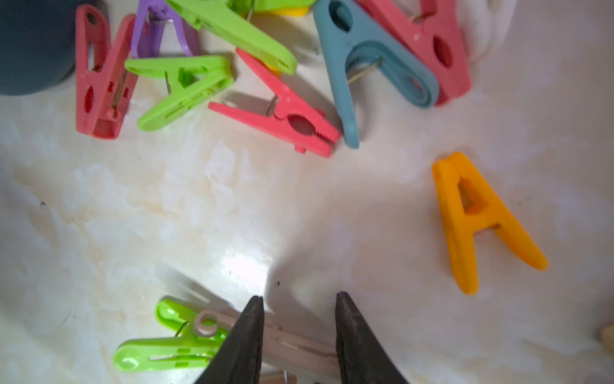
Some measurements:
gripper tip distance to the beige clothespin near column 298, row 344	0.016 metres
